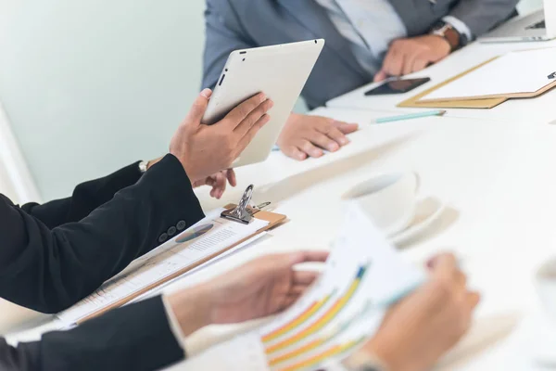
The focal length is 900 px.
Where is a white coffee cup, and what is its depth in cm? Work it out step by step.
Pixel: (388, 199)
Opposite edges: (343, 198), (415, 200)
Apparent size = sqrt((415 - 343)^2 + (200 - 198)^2) = 72 px
Real size ≈ 8.9 cm
Depth = focal length * real size / apparent size = 900 * 8.9 / 72 = 111.2 cm
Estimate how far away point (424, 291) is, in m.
0.862
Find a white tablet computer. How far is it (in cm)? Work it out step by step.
Pixel: (267, 80)
Opposite edges: (233, 165), (305, 41)
Apparent size = sqrt((305 - 233)^2 + (165 - 41)^2) = 143 px
Real size ≈ 21.6 cm
Depth = focal length * real size / apparent size = 900 * 21.6 / 143 = 135.9 cm
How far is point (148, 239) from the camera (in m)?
1.278
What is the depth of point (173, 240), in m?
1.333
